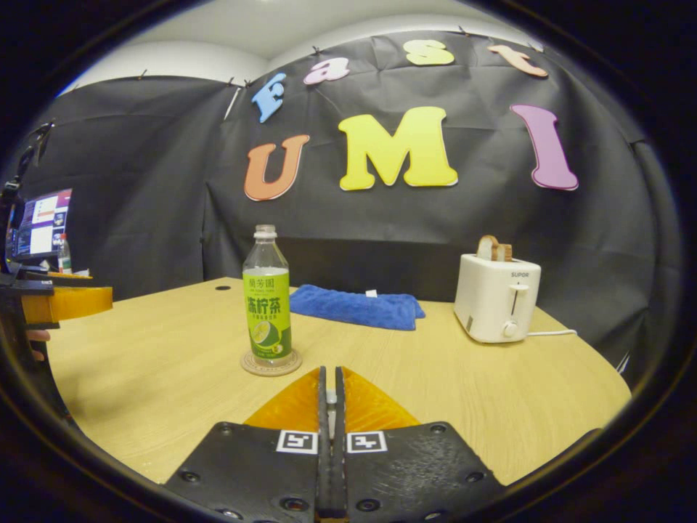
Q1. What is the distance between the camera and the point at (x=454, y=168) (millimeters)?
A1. 541 millimeters

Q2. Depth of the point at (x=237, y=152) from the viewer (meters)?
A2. 0.917 meters

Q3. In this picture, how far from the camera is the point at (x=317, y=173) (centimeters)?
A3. 73.7 centimeters

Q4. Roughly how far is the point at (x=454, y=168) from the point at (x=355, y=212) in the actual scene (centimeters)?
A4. 33.1 centimeters

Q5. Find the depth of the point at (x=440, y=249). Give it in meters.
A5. 0.584 meters

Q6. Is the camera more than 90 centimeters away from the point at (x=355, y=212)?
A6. no

